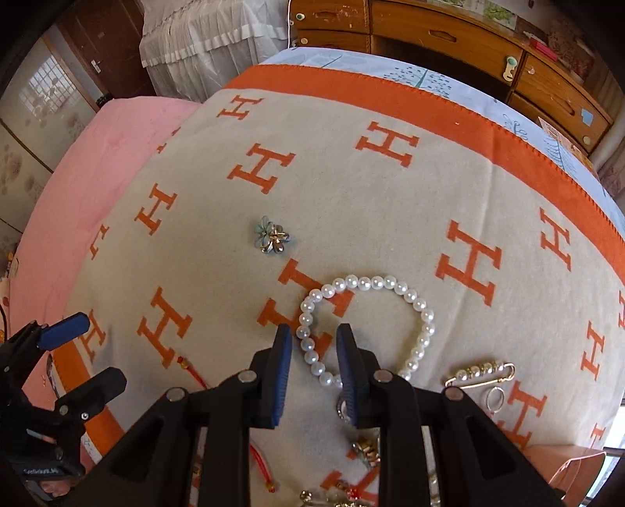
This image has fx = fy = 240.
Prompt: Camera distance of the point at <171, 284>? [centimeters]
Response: I'd say 15.8 centimeters.

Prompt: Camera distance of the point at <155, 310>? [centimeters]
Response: I'd say 15.3 centimeters.

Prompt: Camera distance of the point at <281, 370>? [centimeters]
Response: I'd say 8.7 centimeters.

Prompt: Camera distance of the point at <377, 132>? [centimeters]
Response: I'd say 17.6 centimeters.

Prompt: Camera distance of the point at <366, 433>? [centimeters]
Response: I'd say 11.0 centimeters.

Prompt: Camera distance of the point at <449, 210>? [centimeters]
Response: I'd say 14.5 centimeters.

